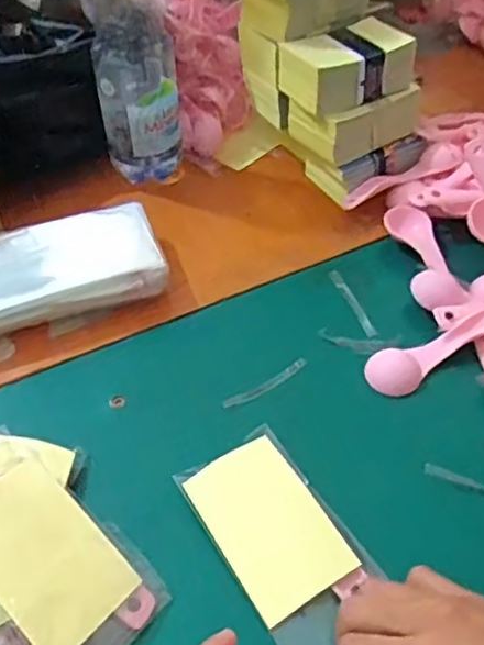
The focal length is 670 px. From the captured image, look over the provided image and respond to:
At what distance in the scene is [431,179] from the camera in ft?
1.883

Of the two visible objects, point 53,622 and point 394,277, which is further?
point 394,277

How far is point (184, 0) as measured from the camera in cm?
61.6

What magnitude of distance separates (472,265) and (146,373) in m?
0.261

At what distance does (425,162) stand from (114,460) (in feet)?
1.183

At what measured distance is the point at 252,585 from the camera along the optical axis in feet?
1.201

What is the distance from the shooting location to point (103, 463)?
0.419 meters

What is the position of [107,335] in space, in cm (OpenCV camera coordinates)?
(-9.8, 1.0, 48.8)

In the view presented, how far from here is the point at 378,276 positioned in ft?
1.701

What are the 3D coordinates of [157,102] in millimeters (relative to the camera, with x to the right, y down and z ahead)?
(-68, -179, 540)

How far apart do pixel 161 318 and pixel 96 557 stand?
19.2 cm

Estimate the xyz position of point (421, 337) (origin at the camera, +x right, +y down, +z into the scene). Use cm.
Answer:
(12.5, 1.1, 47.4)

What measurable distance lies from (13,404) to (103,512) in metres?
0.103

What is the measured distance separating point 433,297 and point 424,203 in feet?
0.301

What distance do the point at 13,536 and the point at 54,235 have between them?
9.25 inches

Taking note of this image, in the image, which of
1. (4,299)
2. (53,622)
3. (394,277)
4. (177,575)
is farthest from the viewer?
(394,277)

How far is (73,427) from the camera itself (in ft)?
1.422

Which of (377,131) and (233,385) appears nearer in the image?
(233,385)

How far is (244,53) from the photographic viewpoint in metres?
0.594

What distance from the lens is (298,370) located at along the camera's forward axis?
47.3 cm

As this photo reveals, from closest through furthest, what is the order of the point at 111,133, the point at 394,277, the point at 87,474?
1. the point at 87,474
2. the point at 394,277
3. the point at 111,133

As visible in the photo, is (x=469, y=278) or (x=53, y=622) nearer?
(x=53, y=622)

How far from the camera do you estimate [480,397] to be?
0.448m
